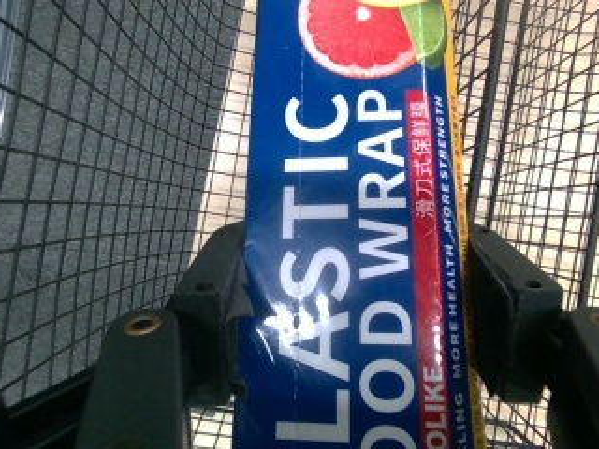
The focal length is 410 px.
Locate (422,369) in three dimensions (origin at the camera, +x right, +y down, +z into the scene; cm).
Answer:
(2.3, 2.7, 7.5)

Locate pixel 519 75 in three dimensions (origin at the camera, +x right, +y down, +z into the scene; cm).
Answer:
(15.8, -10.7, 28.6)

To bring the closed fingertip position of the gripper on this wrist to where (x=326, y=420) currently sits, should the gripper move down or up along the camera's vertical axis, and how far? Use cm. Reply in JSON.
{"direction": "down", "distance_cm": 3.0}

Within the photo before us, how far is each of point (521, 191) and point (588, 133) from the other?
66mm

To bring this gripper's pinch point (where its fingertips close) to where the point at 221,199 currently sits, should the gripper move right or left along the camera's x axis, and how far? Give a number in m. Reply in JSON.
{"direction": "left", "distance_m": 0.068}

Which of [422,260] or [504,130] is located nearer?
[422,260]

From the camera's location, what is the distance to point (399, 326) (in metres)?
0.077

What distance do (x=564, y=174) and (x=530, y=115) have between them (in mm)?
50

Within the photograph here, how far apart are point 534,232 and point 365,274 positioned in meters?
0.264

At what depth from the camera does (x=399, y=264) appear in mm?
80

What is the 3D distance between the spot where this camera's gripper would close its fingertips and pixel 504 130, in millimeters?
233

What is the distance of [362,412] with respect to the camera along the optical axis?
7.5 cm

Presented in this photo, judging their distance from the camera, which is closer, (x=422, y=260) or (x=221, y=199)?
(x=422, y=260)

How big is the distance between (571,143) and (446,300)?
0.281 m

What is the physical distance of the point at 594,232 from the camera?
15.3cm

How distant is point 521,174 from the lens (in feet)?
0.949

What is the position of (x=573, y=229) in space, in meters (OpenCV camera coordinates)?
(0.202, 0.003, 0.291)

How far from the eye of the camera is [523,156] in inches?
11.37

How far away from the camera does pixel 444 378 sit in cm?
7.5

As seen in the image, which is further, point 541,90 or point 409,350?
point 541,90

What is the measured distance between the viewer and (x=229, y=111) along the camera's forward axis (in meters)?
0.288

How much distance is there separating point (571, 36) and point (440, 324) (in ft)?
1.019

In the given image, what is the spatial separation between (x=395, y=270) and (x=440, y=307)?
11 mm

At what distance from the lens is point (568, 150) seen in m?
0.289

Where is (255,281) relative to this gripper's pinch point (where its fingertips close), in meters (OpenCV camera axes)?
(-0.022, 0.005, -0.030)
